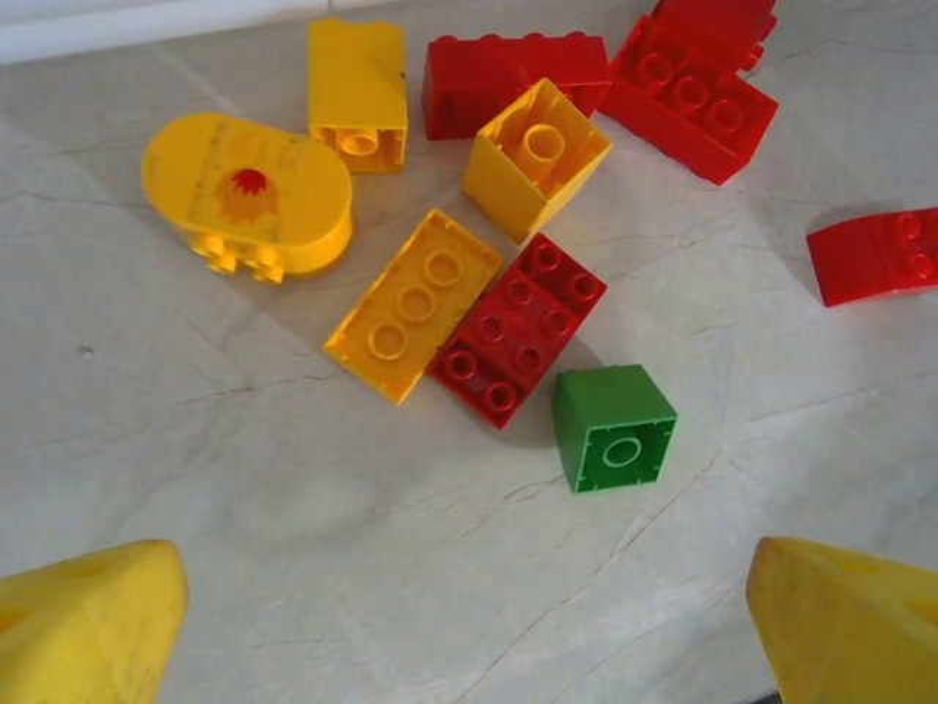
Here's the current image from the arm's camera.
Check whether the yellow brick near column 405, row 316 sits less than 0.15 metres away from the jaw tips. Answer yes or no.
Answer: yes
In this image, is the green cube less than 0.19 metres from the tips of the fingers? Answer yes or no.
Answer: yes
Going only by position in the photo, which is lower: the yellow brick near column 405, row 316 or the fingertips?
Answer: the fingertips
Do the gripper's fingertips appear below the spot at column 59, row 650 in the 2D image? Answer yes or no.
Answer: no
